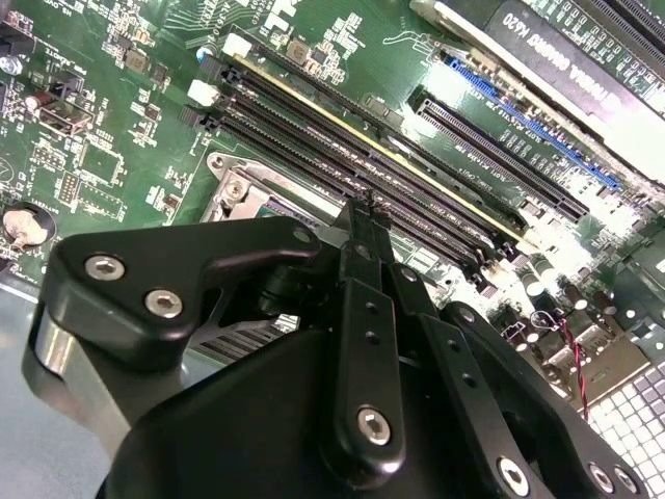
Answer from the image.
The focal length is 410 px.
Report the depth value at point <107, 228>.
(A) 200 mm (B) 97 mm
(A) 200 mm
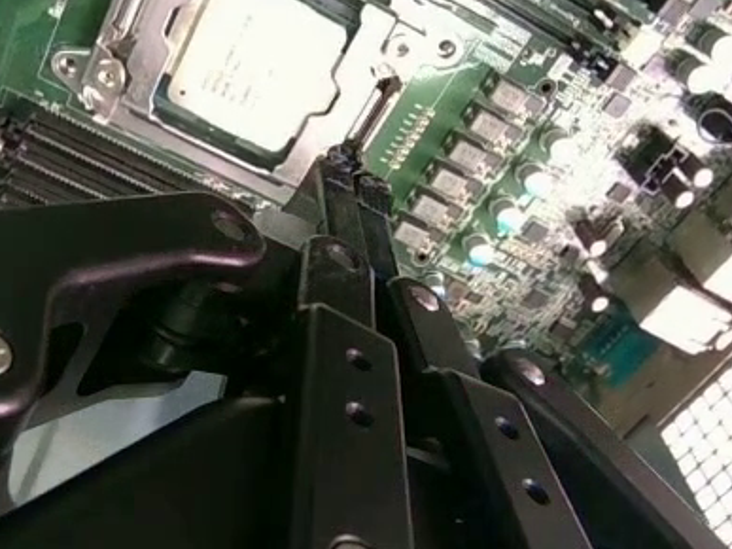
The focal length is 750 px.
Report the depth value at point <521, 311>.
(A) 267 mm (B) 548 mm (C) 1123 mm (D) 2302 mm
(A) 267 mm
